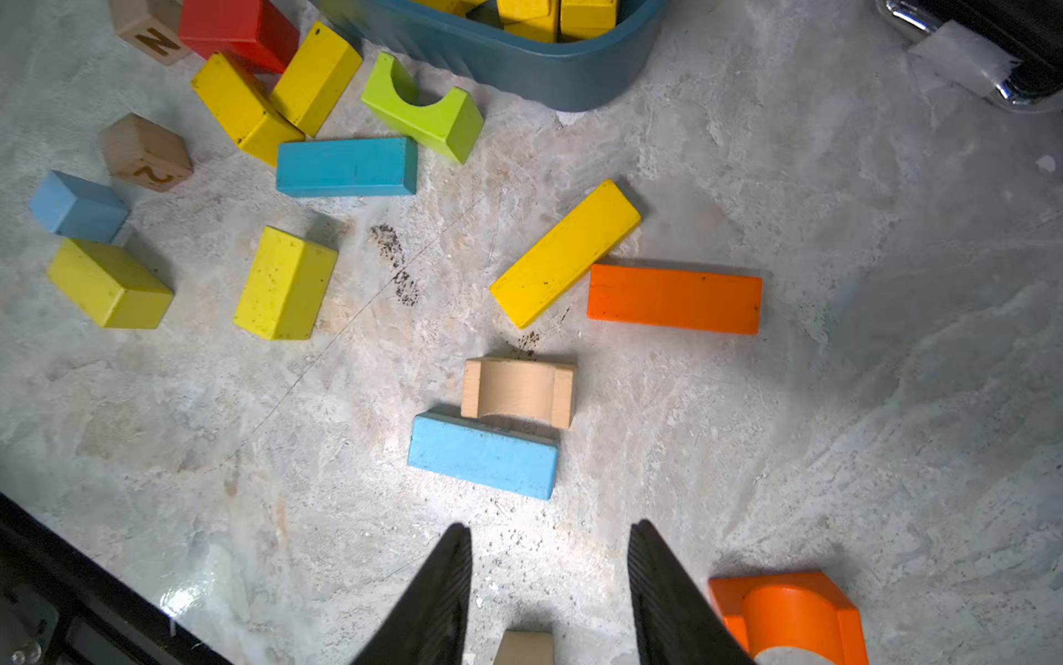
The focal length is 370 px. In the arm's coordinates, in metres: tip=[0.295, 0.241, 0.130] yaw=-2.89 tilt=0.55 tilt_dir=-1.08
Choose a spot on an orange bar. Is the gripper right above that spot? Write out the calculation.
Orange bar: at (674, 298)
Where the gripper would land: (568, 437)
Offset right in the picture ≈ 0.057 m
Offset up in the picture ≈ 0.075 m
Picture right, in the arm's axes = (cos(yaw), sin(yaw)) = (cos(-2.89), sin(-2.89)) = (-0.969, -0.249)
Picture up, in the arm's axes = (-sin(yaw), cos(yaw)) = (0.249, -0.969)
Move = offset right × picture right + offset up × picture up = 0.057 × (-0.969, -0.249) + 0.075 × (0.249, -0.969) = (-0.037, -0.087) m
Goal = tip + move = (0.295, 0.241) + (-0.037, -0.087) = (0.258, 0.154) m
Distance to move = √((-0.037)² + (-0.087)²) = 0.095 m
Lined up (within 0.02 m)? 0.095 ≥ 0.02, so no
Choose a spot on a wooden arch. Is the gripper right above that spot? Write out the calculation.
Wooden arch: at (518, 391)
Where the gripper would land: (568, 437)
Offset right in the picture ≈ -0.028 m
Offset up in the picture ≈ 0.026 m
Picture right, in the arm's axes = (cos(yaw), sin(yaw)) = (cos(-2.89), sin(-2.89)) = (-0.969, -0.249)
Picture up, in the arm's axes = (-sin(yaw), cos(yaw)) = (0.249, -0.969)
Move = offset right × picture right + offset up × picture up = -0.028 × (-0.969, -0.249) + 0.026 × (0.249, -0.969) = (0.034, -0.018) m
Goal = tip + move = (0.295, 0.241) + (0.034, -0.018) = (0.329, 0.223) m
Distance to move = √(0.034² + (-0.018)²) = 0.038 m
Lined up (within 0.02 m)? 0.038 ≥ 0.02, so no
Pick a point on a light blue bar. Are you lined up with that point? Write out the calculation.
Light blue bar: at (483, 455)
Where the gripper would land: (568, 437)
Offset right in the picture ≈ -0.048 m
Offset up in the picture ≈ -0.008 m
Picture right, in the arm's axes = (cos(yaw), sin(yaw)) = (cos(-2.89), sin(-2.89)) = (-0.969, -0.249)
Picture up, in the arm's axes = (-sin(yaw), cos(yaw)) = (0.249, -0.969)
Move = offset right × picture right + offset up × picture up = -0.048 × (-0.969, -0.249) + (-0.008) × (0.249, -0.969) = (0.045, 0.020) m
Goal = tip + move = (0.295, 0.241) + (0.045, 0.020) = (0.340, 0.261) m
Distance to move = √(0.045² + 0.020²) = 0.049 m
Lined up (within 0.02 m)? 0.049 ≥ 0.02, so no
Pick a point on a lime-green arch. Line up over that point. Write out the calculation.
Lime-green arch: at (422, 110)
Where the gripper would land: (568, 437)
Offset right in the picture ≈ -0.082 m
Offset up in the picture ≈ 0.174 m
Picture right, in the arm's axes = (cos(yaw), sin(yaw)) = (cos(-2.89), sin(-2.89)) = (-0.969, -0.249)
Picture up, in the arm's axes = (-sin(yaw), cos(yaw)) = (0.249, -0.969)
Move = offset right × picture right + offset up × picture up = -0.082 × (-0.969, -0.249) + 0.174 × (0.249, -0.969) = (0.123, -0.148) m
Goal = tip + move = (0.295, 0.241) + (0.123, -0.148) = (0.418, 0.093) m
Distance to move = √(0.123² + (-0.148)²) = 0.192 m
Lined up before moving (within 0.02 m)? 0.192 ≥ 0.02, so no
